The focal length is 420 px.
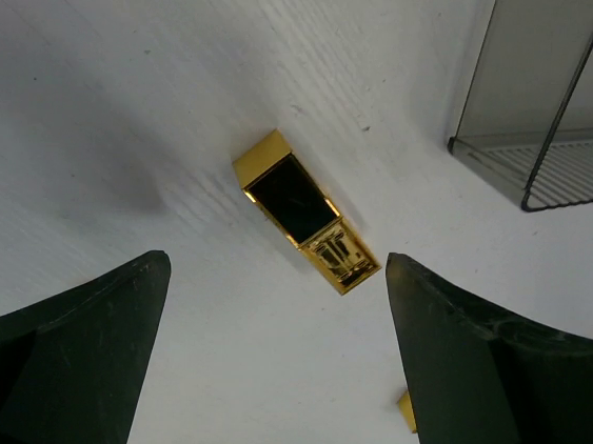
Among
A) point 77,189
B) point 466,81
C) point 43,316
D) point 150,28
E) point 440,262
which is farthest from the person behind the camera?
point 440,262

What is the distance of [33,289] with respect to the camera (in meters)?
0.169

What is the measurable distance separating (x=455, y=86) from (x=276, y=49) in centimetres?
7.9

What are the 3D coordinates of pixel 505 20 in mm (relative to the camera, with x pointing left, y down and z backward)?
(-83, -81, -163)

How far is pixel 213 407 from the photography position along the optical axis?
0.242 m

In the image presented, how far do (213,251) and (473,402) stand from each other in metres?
0.128

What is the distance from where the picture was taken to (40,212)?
0.153 metres

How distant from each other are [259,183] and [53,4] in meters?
0.084

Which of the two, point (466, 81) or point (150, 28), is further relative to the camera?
point (466, 81)

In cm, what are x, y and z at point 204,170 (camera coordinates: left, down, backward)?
(3.6, -2.0, -16.2)

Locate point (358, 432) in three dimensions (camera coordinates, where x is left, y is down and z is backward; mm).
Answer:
(-45, 153, -302)

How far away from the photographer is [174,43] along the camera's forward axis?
5.33 inches

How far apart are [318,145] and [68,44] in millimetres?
95

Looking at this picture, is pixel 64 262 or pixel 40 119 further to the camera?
pixel 64 262

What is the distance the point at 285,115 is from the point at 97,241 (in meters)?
0.091

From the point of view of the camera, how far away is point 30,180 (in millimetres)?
146

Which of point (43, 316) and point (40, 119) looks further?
point (40, 119)

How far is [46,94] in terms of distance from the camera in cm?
13.3

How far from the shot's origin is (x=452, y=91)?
174 millimetres

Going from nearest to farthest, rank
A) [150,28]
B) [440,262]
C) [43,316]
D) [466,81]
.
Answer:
1. [43,316]
2. [150,28]
3. [466,81]
4. [440,262]

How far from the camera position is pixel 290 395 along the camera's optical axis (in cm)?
25.5

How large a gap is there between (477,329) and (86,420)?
0.086m

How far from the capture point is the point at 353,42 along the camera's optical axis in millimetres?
152
